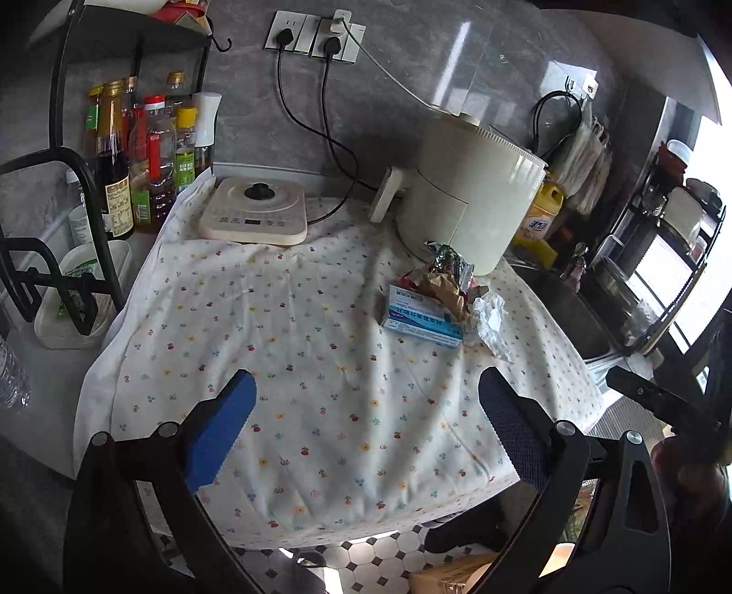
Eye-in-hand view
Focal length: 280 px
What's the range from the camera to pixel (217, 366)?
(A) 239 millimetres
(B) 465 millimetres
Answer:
A
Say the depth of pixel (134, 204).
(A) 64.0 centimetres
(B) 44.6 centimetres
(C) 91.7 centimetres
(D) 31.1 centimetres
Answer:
D
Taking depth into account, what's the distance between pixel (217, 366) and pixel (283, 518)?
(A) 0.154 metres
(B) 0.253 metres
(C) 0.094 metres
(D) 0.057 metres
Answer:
A
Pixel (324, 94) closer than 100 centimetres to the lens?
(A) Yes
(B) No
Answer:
A
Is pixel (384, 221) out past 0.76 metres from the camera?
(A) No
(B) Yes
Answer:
A
